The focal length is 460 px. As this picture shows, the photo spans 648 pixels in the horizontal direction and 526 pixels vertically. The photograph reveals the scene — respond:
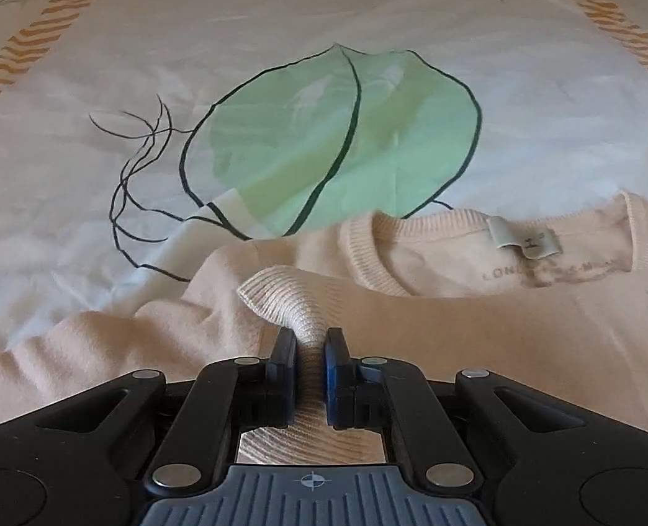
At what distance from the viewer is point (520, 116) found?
1.062 ft

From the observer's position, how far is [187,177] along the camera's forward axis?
299mm

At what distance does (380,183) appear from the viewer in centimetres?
28.0

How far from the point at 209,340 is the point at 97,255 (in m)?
0.10

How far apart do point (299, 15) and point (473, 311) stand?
41.8 cm

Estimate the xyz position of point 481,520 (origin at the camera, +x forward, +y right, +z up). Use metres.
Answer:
(0.052, 0.021, -0.035)

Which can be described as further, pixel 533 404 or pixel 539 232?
pixel 539 232

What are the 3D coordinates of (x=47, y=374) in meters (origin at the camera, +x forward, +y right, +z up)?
(0.193, -0.134, -0.057)

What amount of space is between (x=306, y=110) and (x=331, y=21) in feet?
0.61

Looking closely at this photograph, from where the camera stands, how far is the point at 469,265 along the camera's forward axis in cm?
23.1

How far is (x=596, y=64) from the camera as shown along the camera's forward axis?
0.40m

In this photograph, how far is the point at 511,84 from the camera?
0.36m

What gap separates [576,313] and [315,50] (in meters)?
0.34

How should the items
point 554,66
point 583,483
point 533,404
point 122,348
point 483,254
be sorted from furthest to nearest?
point 554,66 → point 483,254 → point 122,348 → point 533,404 → point 583,483

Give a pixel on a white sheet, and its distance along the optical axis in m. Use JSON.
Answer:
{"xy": [317, 25], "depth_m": 0.452}

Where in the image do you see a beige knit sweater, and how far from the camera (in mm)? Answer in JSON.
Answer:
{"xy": [565, 316], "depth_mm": 204}

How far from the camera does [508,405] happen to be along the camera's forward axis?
0.09 meters

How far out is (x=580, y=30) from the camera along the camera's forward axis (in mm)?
466

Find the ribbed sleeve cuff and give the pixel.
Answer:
(283, 300)

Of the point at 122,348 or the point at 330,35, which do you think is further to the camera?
the point at 330,35
